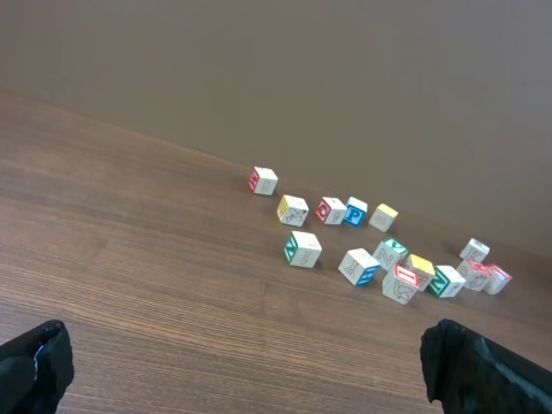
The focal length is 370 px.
Q: Determine the physical width of the letter block.
A: Close to 5 cm.
